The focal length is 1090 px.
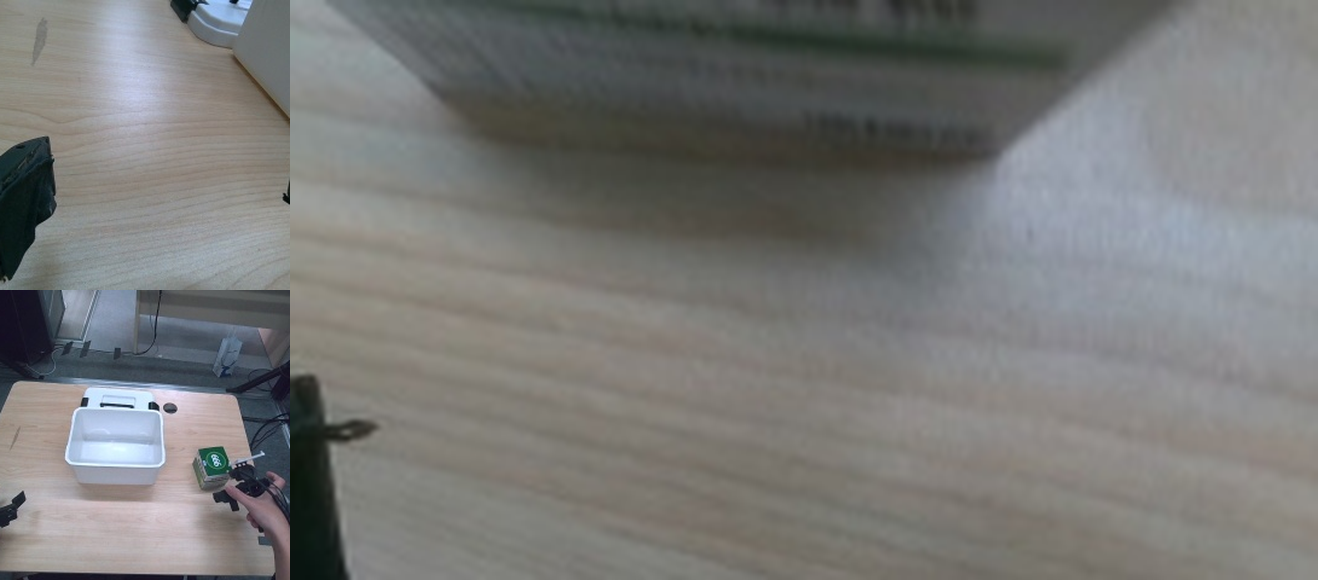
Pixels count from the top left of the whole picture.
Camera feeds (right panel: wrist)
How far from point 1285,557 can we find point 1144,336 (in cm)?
3.3

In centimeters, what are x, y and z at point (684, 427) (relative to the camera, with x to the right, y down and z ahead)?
(-1.5, 1.7, 13.4)

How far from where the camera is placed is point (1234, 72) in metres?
0.141

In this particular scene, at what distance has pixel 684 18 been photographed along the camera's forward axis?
0.311 feet

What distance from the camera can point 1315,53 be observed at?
0.142m

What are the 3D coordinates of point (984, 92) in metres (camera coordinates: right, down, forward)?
(0.018, -0.019, 0.109)

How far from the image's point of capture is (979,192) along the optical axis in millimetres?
139

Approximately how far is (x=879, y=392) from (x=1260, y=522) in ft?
0.167

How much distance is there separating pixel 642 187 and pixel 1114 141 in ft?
0.196

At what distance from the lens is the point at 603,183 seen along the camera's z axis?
5.38 inches

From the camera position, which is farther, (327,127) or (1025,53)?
(327,127)

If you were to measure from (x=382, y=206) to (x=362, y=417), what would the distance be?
0.026 metres

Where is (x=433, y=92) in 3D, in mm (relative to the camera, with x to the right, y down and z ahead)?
(-46, -25, 137)

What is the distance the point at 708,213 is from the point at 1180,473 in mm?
68

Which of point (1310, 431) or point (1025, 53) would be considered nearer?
point (1025, 53)

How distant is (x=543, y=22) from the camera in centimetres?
10.2

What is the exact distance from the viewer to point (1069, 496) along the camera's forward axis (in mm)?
136

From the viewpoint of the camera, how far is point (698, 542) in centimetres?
13.3

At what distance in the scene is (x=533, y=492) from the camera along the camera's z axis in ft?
0.437

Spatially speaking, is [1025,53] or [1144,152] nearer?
[1025,53]
